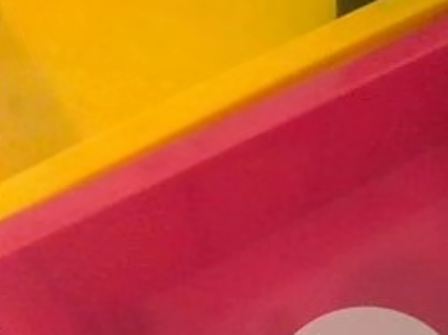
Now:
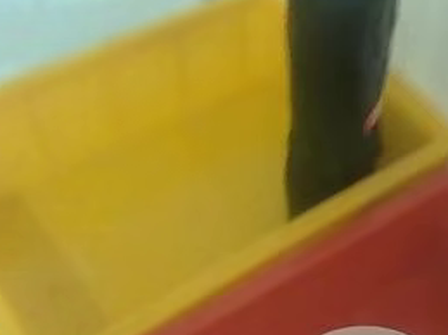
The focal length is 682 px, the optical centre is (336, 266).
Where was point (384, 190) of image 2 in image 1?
out of view
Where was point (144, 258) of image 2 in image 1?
[139, 67]
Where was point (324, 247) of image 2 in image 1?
[391, 56]
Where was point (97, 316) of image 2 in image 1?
[74, 140]
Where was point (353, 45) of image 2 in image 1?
out of view
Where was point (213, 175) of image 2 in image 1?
out of view
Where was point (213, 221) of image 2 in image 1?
[234, 25]
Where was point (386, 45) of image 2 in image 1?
out of view
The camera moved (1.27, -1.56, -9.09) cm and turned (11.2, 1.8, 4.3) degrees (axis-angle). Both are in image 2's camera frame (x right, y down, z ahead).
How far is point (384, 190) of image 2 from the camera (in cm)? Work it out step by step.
Match in image 1: out of view, so can't triangulate
Depth: about 33.2 cm
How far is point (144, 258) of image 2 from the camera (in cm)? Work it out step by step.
Match in image 1: (139, 67)
Lens distortion: small
Without the rotation = (139, 67) rotated by (-11.2, -1.8, -4.3) degrees = (114, 220)
Disparity in y = 220 - 258 = -38 px
Pixels from centre = 220 - 266 = -46 px
Depth = (focal length * move down - pixels from centre * move ahead) / disparity = (682 * (-1.56) - (-46) * (-9.09)) / (-38) = (-1063.92 - 418.14) / (-38) = -1482.06 / (-38) = 39.0 cm
